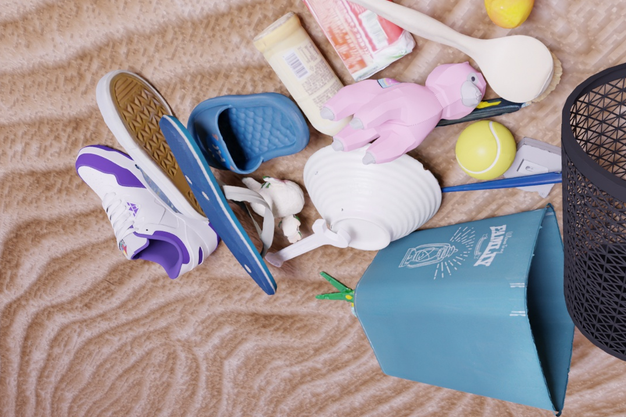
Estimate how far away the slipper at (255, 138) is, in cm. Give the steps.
Opposite edges: (187, 128), (309, 129)
Real size across the view ≈ 15.1 cm
Apparent size = sqrt((309 - 187)^2 + (129 - 128)^2) = 122 px
Focal length ≈ 530 px
Distance = focal length * real size / apparent size = 530 * 15.1 / 122 = 65.6 cm
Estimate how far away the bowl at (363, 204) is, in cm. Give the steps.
Opposite edges: (308, 193), (442, 193)
Real size across the view ≈ 16.4 cm
Apparent size = 442 - 308 = 134 px
Distance = focal length * real size / apparent size = 530 * 16.4 / 134 = 64.9 cm
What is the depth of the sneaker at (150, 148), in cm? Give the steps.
Opposite edges: (104, 76), (206, 220)
Real size across the view ≈ 24.1 cm
Apparent size = sqrt((206 - 104)^2 + (220 - 76)^2) = 176 px
Distance = focal length * real size / apparent size = 530 * 24.1 / 176 = 72.6 cm
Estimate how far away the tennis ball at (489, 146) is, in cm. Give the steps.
Opposite edges: (455, 150), (516, 150)
Real size across the view ≈ 6.7 cm
Apparent size = 516 - 455 = 61 px
Distance = focal length * real size / apparent size = 530 * 6.7 / 61 = 58.2 cm
